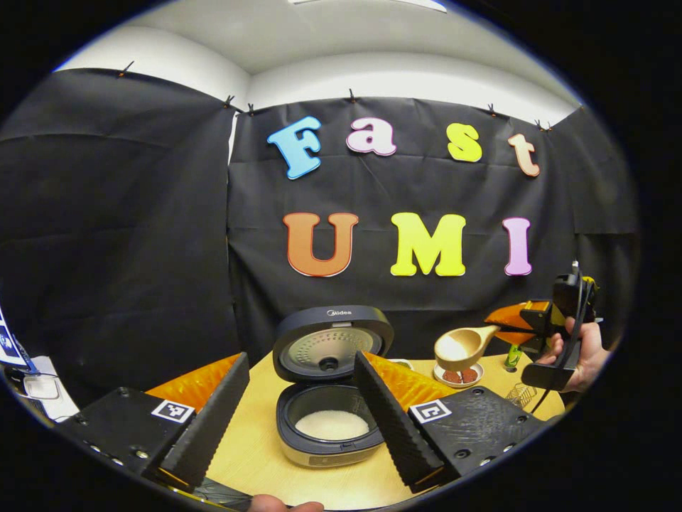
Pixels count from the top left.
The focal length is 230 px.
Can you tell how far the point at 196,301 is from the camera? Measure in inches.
29.3 inches.
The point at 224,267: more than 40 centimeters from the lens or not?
Yep.
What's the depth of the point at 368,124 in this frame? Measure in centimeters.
86.4 centimeters.
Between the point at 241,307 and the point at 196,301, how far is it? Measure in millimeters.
242 millimeters.
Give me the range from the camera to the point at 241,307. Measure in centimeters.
95.0 centimeters.
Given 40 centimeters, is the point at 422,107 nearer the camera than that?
Nope.
